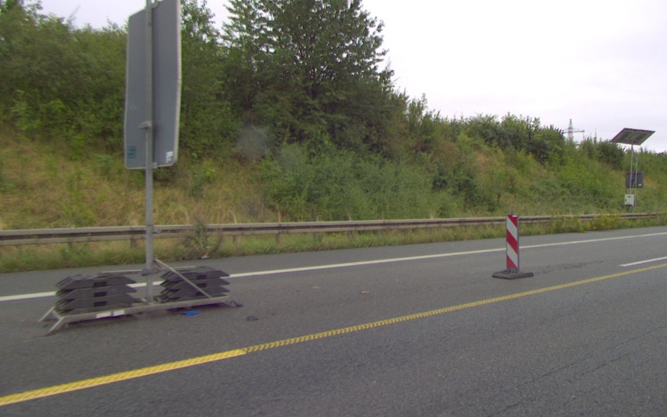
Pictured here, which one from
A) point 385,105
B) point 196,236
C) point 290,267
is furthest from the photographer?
point 385,105

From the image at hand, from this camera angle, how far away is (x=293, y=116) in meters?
22.8

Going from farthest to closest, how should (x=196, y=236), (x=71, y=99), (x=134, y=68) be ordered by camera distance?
(x=71, y=99)
(x=196, y=236)
(x=134, y=68)

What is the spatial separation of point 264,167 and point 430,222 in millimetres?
6879

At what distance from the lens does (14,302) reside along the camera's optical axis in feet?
24.1

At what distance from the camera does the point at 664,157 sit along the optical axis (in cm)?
6052

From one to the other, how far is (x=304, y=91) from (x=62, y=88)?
9.20m

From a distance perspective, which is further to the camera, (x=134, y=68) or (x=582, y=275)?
(x=582, y=275)

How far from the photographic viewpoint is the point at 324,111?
77.0 ft

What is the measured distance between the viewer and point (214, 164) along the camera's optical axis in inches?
812

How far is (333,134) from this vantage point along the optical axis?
2465 cm

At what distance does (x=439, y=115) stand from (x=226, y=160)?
14.4 meters

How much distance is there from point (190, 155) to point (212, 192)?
237 cm

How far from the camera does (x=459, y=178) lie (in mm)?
26422

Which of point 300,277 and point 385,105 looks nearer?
point 300,277

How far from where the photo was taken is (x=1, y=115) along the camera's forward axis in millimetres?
17276

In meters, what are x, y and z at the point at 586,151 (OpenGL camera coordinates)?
(23.49, 5.09, -46.50)

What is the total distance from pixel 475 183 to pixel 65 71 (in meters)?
18.6

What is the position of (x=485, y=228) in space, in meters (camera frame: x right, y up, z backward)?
(6.01, -0.78, -20.05)

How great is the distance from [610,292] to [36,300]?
28.3 feet

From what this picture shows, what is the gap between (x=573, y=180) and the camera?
34908 millimetres

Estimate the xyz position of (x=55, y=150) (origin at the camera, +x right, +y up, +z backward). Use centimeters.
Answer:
(-921, 187, -1757)

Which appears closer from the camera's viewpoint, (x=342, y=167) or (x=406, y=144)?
(x=342, y=167)
